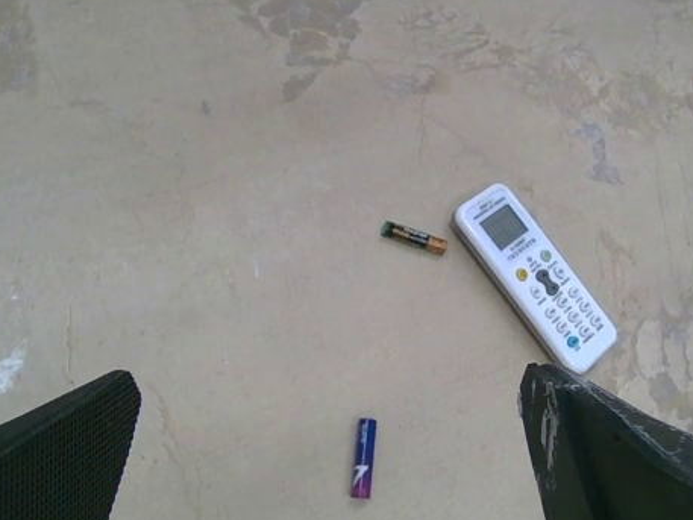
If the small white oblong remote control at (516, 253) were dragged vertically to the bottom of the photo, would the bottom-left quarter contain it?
no
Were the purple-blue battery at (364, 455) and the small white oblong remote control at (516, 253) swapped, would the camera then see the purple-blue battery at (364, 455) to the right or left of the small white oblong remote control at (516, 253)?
right
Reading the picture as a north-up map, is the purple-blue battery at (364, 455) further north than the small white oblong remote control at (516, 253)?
no
